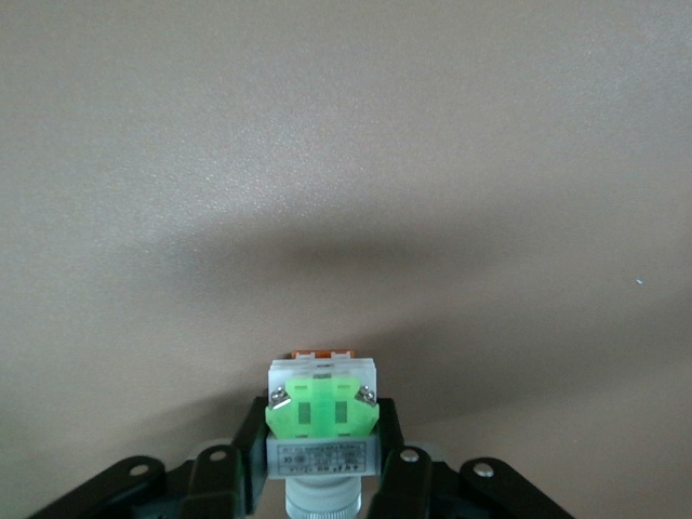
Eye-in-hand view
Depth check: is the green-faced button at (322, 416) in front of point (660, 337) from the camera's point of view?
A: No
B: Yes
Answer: B
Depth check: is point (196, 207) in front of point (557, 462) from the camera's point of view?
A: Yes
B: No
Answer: A
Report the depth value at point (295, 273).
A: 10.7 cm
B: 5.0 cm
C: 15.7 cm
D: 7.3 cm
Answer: C
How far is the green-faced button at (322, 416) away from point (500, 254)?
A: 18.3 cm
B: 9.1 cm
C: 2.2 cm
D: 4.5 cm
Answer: B
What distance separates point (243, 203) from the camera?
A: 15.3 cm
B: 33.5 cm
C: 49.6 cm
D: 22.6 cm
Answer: A
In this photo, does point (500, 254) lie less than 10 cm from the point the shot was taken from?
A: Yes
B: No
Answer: B
